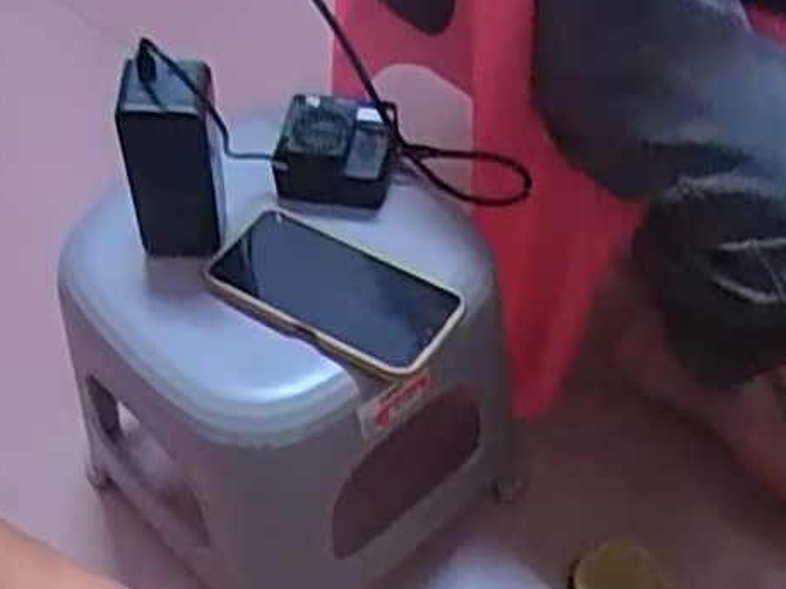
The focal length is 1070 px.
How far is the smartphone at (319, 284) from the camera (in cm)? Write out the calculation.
Opposite edges: (228, 246), (439, 347)
True size parallel to the image plane ≈ 15.5 cm
Size in pixels = √((439 − 228)² + (347 − 246)²) = 234 px
Distance from the camera = focal length × true size / size in pixels = 1070 × 15.5 / 234 = 70.9 cm
